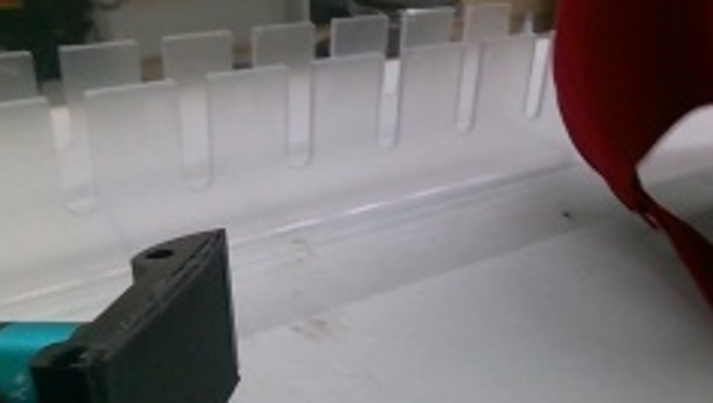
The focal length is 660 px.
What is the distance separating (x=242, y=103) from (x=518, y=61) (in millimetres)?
125

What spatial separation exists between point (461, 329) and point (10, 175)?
0.496 feet

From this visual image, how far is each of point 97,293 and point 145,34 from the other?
1756mm

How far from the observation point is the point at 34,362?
6.8 cm

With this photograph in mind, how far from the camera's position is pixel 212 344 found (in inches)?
3.59

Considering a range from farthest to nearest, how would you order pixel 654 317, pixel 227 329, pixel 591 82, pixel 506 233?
pixel 506 233 → pixel 591 82 → pixel 654 317 → pixel 227 329

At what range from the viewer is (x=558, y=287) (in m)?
0.233

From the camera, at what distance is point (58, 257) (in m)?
0.232

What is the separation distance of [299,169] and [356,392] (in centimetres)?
10.1

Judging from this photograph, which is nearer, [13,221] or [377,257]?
[13,221]

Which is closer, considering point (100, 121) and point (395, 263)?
point (100, 121)

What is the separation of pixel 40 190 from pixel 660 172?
0.272 metres

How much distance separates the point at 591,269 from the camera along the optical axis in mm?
243

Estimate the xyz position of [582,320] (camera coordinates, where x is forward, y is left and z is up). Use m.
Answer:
(0.214, -0.077, -0.040)

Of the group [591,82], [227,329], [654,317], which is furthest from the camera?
[591,82]

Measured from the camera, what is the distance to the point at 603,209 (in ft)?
0.933

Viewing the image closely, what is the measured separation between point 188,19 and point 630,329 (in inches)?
73.77

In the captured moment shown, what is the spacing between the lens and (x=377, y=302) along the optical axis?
0.228m

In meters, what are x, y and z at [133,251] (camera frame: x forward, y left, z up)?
(0.243, 0.080, -0.018)

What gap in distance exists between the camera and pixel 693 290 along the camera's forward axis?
0.750 ft

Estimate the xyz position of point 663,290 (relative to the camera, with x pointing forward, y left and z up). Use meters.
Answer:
(0.229, -0.113, -0.033)

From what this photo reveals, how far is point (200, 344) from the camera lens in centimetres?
8.8

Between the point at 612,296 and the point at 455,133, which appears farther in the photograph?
the point at 455,133
